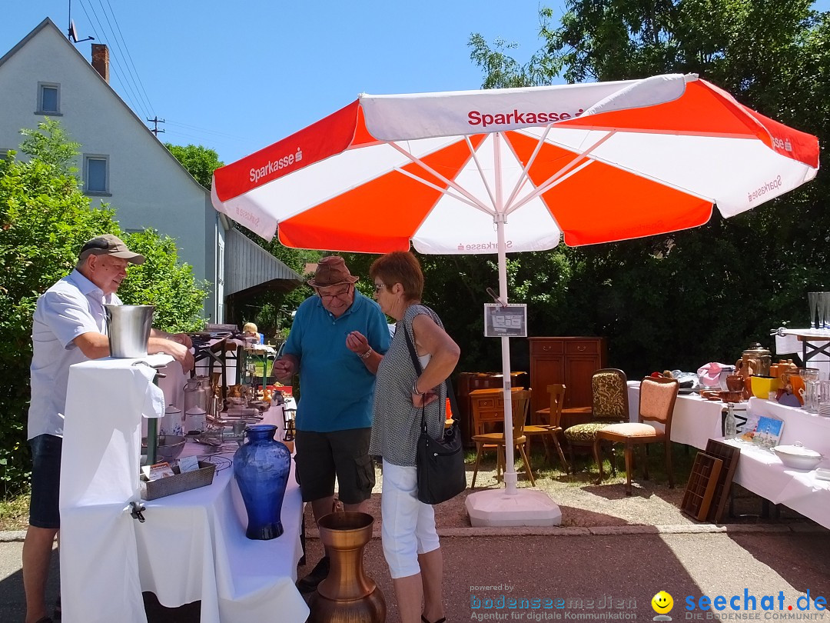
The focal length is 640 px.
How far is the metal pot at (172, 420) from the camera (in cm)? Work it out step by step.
Endpoints: (171, 405), (171, 435)
Real span ≈ 15.6 cm
Span in the image = 435 − 405 = 30 px
Distance = focal length × real span ÷ span in the image = 640 × 15.6 ÷ 30 = 332.8 cm
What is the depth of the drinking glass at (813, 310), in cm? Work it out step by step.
Endpoints: (813, 292), (813, 328)
Real span ≈ 26.9 cm
Span in the image = 328 − 292 = 36 px
Distance = focal length × real span ÷ span in the image = 640 × 26.9 ÷ 36 = 478.2 cm
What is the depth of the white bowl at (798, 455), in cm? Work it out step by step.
Endpoints: (774, 450), (821, 459)
Real span ≈ 29.8 cm
Span in the image = √((821 − 774)² + (459 − 450)²) = 48 px
Distance = focal length × real span ÷ span in the image = 640 × 29.8 ÷ 48 = 397.3 cm
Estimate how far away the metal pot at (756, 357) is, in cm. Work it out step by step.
Endpoints: (737, 363), (772, 363)
Real span ≈ 27.9 cm
Span in the image = 772 − 737 = 35 px
Distance = focal length × real span ÷ span in the image = 640 × 27.9 ÷ 35 = 510.2 cm
